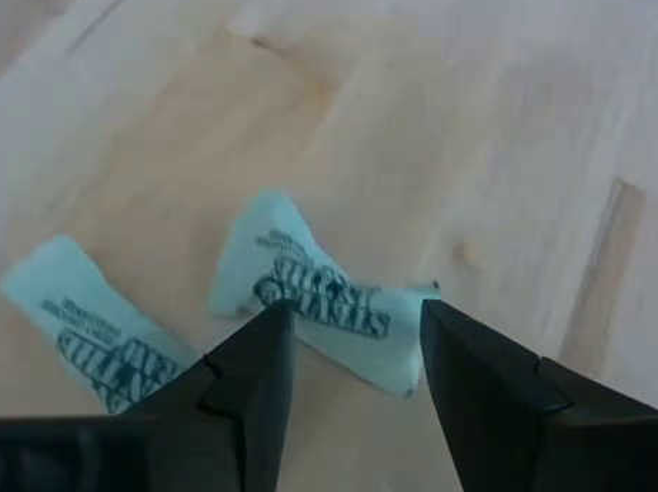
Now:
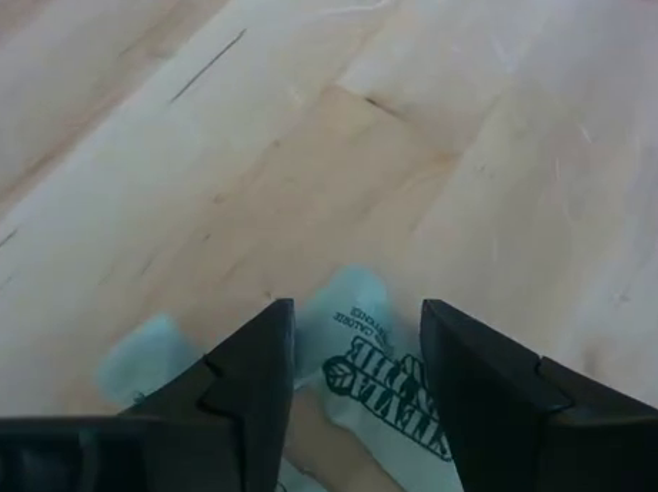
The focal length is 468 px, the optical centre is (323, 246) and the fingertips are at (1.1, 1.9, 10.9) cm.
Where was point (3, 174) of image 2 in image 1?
out of view
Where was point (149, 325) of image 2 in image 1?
[55, 248]
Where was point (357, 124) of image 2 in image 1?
[245, 64]
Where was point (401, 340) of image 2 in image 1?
[317, 253]
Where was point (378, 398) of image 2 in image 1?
[309, 304]
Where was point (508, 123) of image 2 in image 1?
[382, 55]
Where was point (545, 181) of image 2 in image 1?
[417, 104]
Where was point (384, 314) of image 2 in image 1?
[299, 233]
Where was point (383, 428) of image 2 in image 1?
[320, 328]
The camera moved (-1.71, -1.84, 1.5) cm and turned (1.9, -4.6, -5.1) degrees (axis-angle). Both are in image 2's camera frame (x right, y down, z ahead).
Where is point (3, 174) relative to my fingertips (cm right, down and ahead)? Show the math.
Same point in image 1: out of view, so can't triangulate
Estimated depth: about 12.2 cm
Right of the camera: about -8.5 cm
Down from the camera: about -1.9 cm
From the fingertips = (right, down, depth) - fingertips = (-8.5, -1.9, 12.2) - (1.1, 1.9, 10.9) = (-9.6, -3.8, 1.3) cm
Between the fingers? no
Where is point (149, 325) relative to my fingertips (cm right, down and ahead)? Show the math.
Same point in image 1: (55, 248)
Lens distortion: small
Without the rotation = (55, 248) rotated by (-1.9, 4.6, 5.1) degrees = (103, 242)
Shift in y = 242 - 325 = -83 px
Pixels from centre = 242 - 246 = -4 px
Depth = (focal length * move down - pixels from centre * move ahead) / shift = (468 * (-1.84) - (-4) * 1.5) / (-83) = (-861.12 - (-6)) / (-83) = -855.12 / (-83) = 10.3 cm
Right of the camera = (x - centre x) * depth / focal length = (149 - 323) * 10.3 / 468 = -3.8 cm
Down from the camera = (y - centre y) * depth / focal length = (325 - 246) * 10.3 / 468 = 1.7 cm
From the fingertips = (right, down, depth) - fingertips = (-3.8, 1.7, 10.3) - (1.1, 1.9, 10.9) = (-4.9, -0.2, -0.6) cm
Between the fingers? maybe
